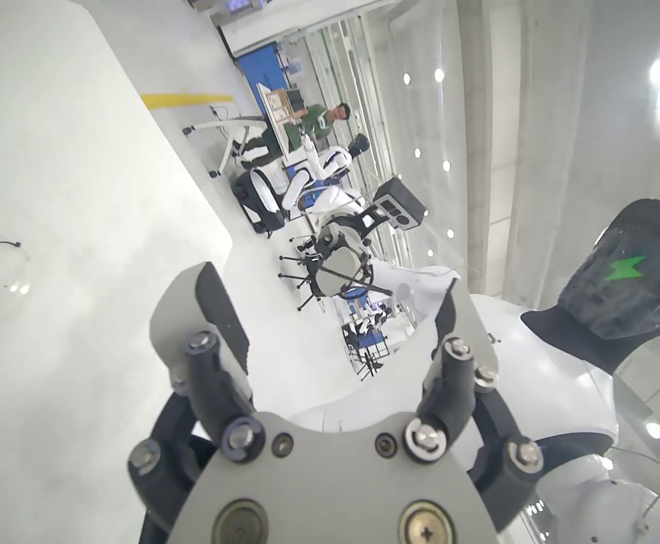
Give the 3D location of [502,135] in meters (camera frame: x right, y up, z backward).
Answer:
(2.689, 2.219, -3.846)

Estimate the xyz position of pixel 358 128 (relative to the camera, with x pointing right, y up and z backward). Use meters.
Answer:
(0.531, 3.422, -5.782)

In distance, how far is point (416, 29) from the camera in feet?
13.261

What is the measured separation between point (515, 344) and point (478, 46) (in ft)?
16.818

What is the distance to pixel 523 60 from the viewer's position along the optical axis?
311.6 cm

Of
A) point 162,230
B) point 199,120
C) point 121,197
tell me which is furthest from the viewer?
point 199,120

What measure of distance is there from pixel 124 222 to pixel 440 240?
21.540ft

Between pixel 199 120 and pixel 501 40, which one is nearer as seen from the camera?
pixel 199 120

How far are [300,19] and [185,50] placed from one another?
2.762m

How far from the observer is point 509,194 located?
4420 mm

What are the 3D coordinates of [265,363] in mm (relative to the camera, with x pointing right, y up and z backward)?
(-642, -834, -2220)

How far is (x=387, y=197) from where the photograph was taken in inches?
12.08

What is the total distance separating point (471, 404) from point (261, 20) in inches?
256.09

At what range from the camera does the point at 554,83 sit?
9.234 feet

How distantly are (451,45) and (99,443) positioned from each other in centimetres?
571.2

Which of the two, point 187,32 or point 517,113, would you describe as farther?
point 517,113

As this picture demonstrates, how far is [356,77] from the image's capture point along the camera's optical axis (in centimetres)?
513.5

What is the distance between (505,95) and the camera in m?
3.497

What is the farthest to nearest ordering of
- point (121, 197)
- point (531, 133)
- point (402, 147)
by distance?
point (402, 147) > point (531, 133) > point (121, 197)

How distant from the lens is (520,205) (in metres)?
4.301

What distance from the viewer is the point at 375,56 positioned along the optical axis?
481.6cm

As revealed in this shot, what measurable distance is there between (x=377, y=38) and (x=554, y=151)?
3954 mm

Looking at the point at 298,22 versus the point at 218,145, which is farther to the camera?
the point at 298,22
